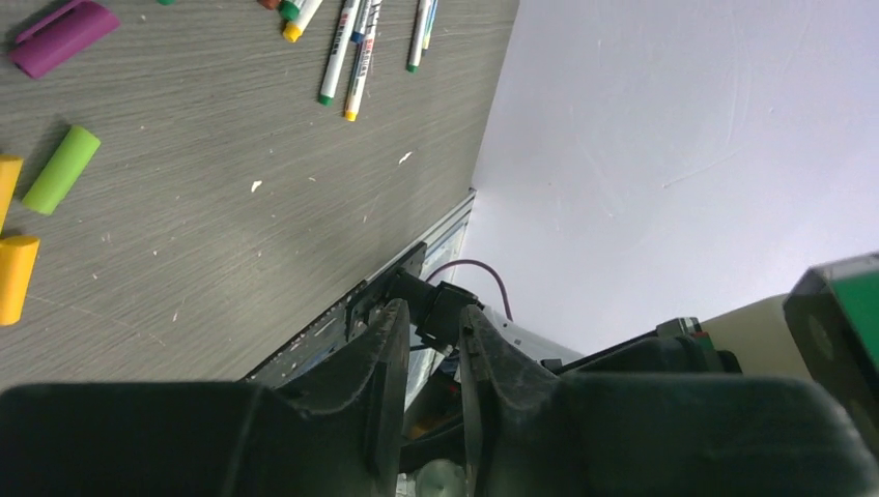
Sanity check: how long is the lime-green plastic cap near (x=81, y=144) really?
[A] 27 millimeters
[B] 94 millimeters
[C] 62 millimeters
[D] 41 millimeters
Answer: D
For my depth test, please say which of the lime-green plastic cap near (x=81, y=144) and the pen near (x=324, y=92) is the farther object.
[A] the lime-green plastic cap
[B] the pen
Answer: B
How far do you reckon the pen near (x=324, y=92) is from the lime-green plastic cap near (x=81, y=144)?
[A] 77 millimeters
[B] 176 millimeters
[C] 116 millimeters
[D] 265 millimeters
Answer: B
